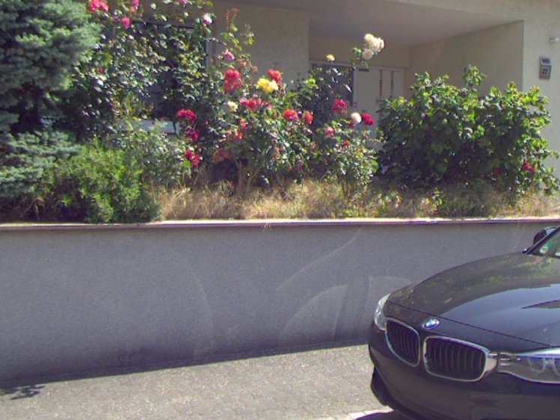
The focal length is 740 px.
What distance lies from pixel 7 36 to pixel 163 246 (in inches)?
72.0

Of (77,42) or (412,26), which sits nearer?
(77,42)

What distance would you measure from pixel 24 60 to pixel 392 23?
7263 mm

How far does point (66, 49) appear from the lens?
16.4 ft

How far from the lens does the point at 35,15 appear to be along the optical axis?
5.08 m

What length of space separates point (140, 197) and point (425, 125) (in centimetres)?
347

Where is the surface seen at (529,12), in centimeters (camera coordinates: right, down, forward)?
(364, -277, 1057)

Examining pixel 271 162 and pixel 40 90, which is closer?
pixel 40 90

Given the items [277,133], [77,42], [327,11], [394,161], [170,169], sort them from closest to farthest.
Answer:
[77,42], [170,169], [277,133], [394,161], [327,11]

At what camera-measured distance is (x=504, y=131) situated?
7.62 metres

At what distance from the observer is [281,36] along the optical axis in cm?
1026

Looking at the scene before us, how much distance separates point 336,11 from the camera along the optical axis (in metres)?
10.4

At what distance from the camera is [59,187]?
556 cm

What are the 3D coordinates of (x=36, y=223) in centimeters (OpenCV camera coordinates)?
(-177, 9, 539)

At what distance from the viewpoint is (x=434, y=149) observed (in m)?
7.72

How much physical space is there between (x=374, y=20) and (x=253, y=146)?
515 cm

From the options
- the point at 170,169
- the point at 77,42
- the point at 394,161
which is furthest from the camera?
the point at 394,161

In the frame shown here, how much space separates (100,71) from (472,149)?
4037 millimetres

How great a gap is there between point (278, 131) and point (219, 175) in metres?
0.70

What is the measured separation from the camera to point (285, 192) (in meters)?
7.11

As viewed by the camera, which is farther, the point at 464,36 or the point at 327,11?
the point at 464,36

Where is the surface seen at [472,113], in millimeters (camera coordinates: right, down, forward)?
(2105, -1007, 7944)

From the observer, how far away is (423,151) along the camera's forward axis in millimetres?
7934
